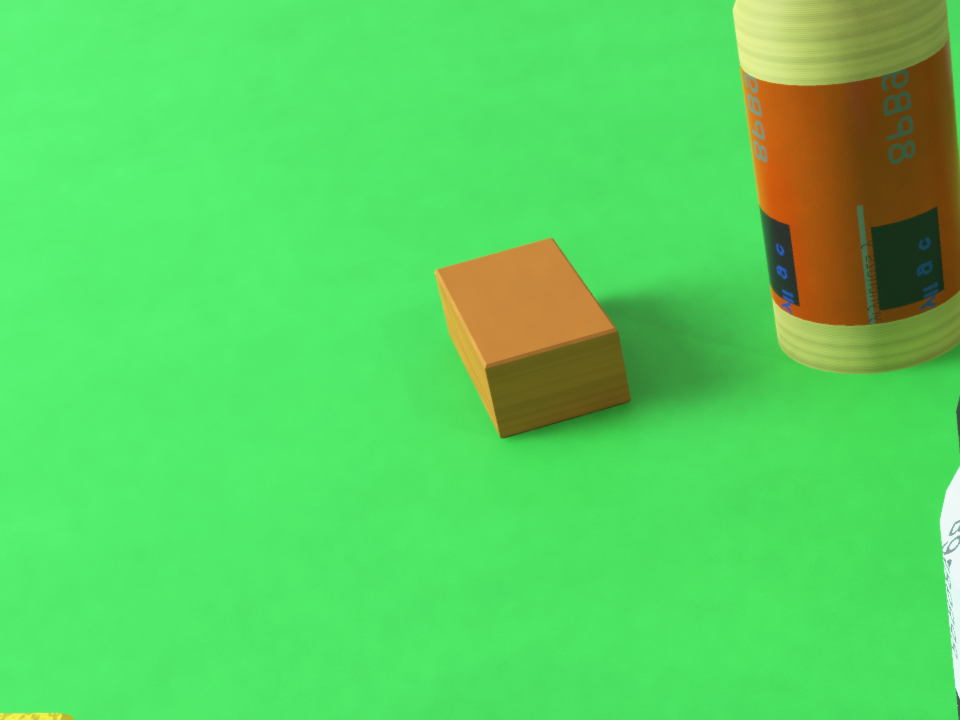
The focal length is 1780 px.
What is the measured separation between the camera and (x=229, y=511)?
486mm

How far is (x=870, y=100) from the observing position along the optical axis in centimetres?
44.6

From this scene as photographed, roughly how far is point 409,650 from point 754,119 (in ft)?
0.547

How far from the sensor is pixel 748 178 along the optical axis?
2.014 feet

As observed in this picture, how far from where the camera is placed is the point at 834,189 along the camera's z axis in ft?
1.505

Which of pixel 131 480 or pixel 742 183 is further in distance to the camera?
pixel 742 183

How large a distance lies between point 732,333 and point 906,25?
0.370 feet

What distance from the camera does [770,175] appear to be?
471 millimetres

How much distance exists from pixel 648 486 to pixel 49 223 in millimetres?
346

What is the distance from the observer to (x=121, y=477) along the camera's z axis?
0.515 m

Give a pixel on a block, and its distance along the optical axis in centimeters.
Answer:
(532,337), 48.9 centimeters

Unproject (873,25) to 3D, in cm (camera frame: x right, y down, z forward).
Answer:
(9.6, -8.2, 43.7)

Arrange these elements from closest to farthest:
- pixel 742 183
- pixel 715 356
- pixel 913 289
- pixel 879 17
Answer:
1. pixel 879 17
2. pixel 913 289
3. pixel 715 356
4. pixel 742 183

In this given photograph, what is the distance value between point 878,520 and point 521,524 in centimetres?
8.9

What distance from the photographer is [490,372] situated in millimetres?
481

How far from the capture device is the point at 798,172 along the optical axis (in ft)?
1.515

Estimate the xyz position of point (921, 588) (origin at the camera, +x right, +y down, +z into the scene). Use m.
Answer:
(0.098, 0.051, 0.397)

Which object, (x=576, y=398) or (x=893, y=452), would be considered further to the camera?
(x=576, y=398)
